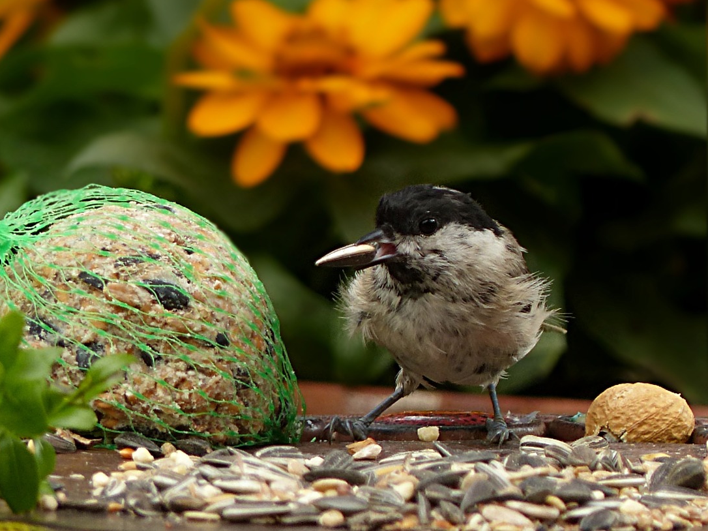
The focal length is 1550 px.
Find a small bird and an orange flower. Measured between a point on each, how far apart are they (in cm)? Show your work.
Small bird: pixel (442, 297), depth ~ 35.8 cm
Orange flower: pixel (320, 77), depth ~ 39.6 cm
Difference across the image ~ 6.2 cm
Depth difference = 39.6 - 35.8 = 3.8 cm
Distance = sqrt(difference across the image**2 + depth difference**2) = sqrt(6.2**2 + 3.8**2) = 7.3 cm
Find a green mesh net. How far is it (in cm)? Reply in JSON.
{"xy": [141, 310], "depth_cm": 32.5}
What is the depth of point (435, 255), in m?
0.358
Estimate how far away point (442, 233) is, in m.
0.358
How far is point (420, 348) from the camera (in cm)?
35.8
